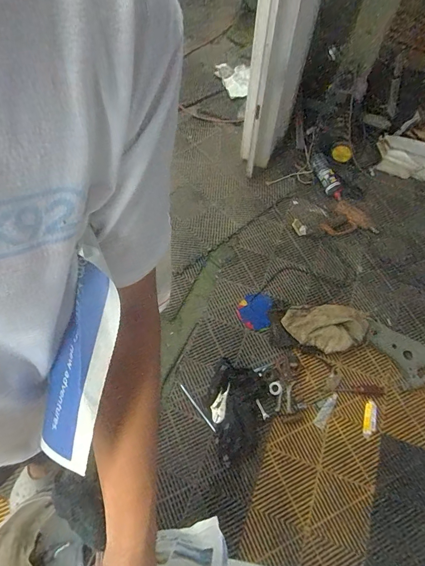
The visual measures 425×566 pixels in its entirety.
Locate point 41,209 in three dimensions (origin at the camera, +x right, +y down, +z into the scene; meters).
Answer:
(-0.104, -0.045, 0.209)

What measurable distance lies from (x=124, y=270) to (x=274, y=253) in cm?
138.4

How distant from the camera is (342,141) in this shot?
1774 millimetres

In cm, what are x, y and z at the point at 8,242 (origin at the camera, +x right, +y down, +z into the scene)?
(-12.3, -2.4, 20.6)

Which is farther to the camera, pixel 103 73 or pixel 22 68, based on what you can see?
pixel 103 73

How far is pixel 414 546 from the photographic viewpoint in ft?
3.654

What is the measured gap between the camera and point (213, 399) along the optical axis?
130.1cm

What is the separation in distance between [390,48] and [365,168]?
0.985 m

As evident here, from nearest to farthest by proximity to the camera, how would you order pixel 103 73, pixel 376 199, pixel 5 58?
pixel 5 58, pixel 103 73, pixel 376 199

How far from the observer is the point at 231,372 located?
1342mm

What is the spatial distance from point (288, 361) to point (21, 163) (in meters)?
1.300

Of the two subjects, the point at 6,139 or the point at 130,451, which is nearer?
the point at 6,139

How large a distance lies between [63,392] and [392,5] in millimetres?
1842

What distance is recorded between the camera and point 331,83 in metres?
1.663

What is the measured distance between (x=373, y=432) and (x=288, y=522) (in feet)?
1.455

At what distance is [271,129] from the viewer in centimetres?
163.7

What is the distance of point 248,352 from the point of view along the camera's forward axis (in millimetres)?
1391

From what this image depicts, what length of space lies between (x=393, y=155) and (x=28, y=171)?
1887 mm

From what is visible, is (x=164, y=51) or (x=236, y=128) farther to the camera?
(x=236, y=128)

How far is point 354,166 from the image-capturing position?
176.4cm

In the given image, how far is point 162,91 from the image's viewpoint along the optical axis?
22.9 cm

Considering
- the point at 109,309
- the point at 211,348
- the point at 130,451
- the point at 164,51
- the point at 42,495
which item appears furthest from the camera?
the point at 211,348

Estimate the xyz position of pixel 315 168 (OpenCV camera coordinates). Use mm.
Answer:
(528, -589, 1758)
